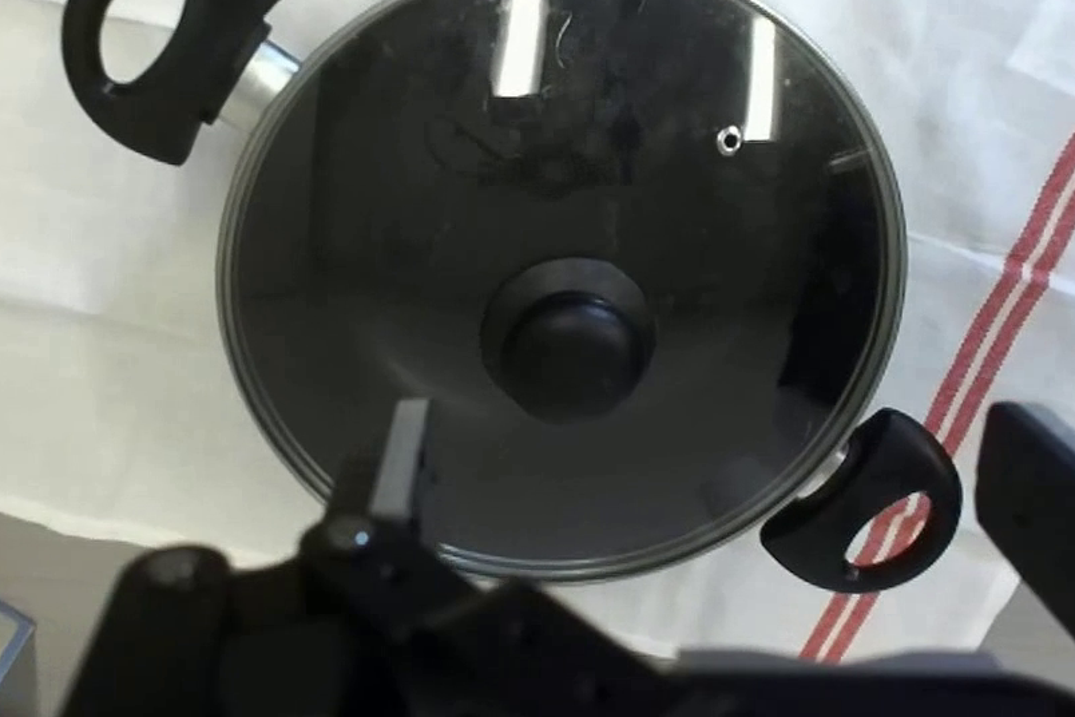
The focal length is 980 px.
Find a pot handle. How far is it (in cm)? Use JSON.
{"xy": [868, 506], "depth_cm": 40.2}
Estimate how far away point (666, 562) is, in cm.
40.3
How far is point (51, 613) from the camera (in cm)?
56.3
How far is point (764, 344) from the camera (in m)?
0.35
